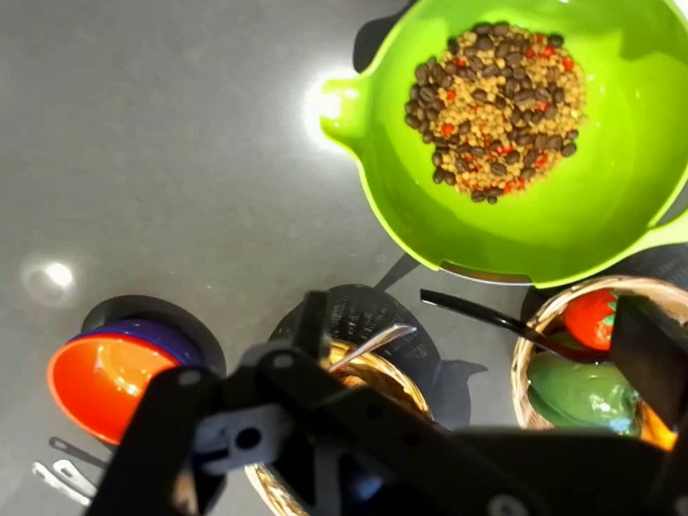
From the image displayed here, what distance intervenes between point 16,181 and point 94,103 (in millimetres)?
110

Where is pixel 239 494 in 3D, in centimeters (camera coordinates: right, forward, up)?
(-11.6, 59.8, -26.6)

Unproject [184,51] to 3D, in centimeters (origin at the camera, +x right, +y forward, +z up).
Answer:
(-11.3, 38.2, 14.7)

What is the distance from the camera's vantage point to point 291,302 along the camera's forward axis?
0.472 metres

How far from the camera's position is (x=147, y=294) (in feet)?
1.621

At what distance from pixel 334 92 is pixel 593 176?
187 millimetres

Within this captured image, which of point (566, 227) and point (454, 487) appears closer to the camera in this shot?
point (454, 487)

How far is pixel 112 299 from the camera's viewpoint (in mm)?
503

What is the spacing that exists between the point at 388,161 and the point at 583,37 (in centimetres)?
14.2

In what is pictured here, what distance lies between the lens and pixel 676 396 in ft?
0.406

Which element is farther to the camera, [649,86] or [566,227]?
[566,227]

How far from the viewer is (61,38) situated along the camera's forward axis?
393 millimetres

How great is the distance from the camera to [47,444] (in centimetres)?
61.8

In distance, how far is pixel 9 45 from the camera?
40.2 centimetres

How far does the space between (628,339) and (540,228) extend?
0.748 ft

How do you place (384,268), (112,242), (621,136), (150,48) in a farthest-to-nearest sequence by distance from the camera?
(112,242) → (384,268) → (150,48) → (621,136)

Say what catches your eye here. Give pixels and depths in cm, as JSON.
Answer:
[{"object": "green bowl", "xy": [627, 194], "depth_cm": 32.3}, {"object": "red bowl", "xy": [108, 383], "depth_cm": 52.3}, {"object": "vegetable basket", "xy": [522, 380], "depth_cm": 40.2}, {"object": "black spoon", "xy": [477, 310], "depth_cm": 37.6}]

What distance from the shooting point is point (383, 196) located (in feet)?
1.087
